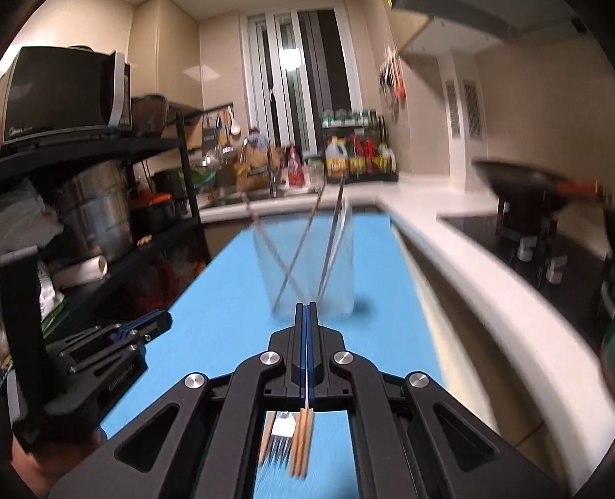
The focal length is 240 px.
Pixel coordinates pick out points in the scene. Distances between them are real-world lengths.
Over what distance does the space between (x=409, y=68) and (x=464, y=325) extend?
1.13 m

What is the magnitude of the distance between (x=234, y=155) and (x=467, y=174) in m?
1.32

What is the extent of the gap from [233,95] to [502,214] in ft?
5.29

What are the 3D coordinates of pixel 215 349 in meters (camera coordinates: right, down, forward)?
(-0.140, 0.151, 0.325)

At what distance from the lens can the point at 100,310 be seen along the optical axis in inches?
23.54

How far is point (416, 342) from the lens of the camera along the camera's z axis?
0.29 m

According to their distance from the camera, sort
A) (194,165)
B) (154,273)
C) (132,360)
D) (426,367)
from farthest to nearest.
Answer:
(194,165) → (154,273) → (426,367) → (132,360)

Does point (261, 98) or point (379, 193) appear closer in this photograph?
point (379, 193)

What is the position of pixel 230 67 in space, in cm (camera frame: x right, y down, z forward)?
(-52.2, -124.7, 124.0)

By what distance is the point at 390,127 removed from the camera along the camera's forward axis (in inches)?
47.38

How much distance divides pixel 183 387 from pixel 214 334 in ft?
1.08

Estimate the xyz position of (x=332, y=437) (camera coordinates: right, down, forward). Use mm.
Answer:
(25, 187, 186)

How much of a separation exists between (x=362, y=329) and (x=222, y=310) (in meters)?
0.25

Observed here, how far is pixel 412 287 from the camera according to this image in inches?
16.32

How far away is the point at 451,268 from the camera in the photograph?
1.253 ft

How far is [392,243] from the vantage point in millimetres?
605

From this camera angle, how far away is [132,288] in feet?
2.29

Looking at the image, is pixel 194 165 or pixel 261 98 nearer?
pixel 194 165

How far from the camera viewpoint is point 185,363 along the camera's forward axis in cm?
29.5

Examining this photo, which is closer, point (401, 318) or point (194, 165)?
point (401, 318)

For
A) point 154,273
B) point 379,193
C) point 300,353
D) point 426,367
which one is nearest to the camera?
point 300,353

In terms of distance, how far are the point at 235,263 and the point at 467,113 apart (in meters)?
1.12

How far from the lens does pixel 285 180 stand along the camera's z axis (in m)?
1.45
